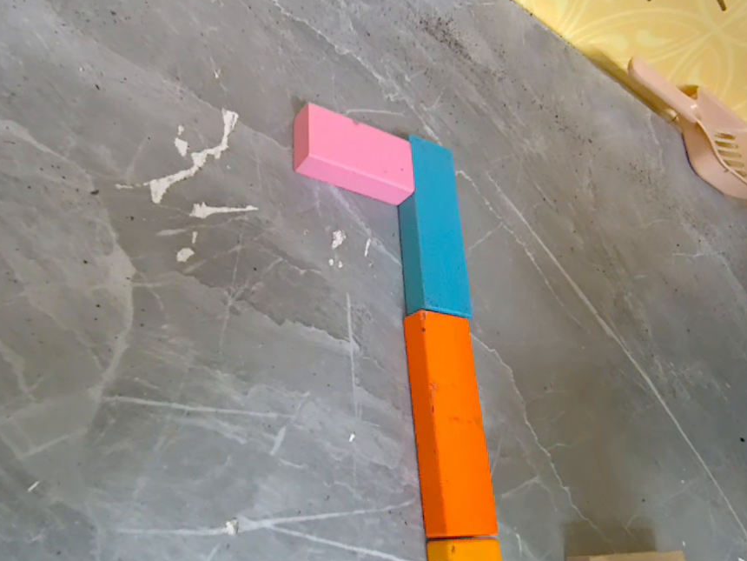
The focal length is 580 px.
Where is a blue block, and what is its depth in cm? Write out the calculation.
Location: (432, 235)
Opposite edges: (424, 140), (439, 312)
Apparent span = √((439 - 424)² + (312 - 140)²) = 173 px
Actual span ≈ 8.8 cm
Distance = focal length · actual span / apparent span = 580 · 8.8 / 173 = 29.5 cm
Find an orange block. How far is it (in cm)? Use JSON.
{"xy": [456, 482], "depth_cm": 24.1}
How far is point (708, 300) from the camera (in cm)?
43.8
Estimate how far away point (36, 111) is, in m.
0.21
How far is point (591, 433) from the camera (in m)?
0.31
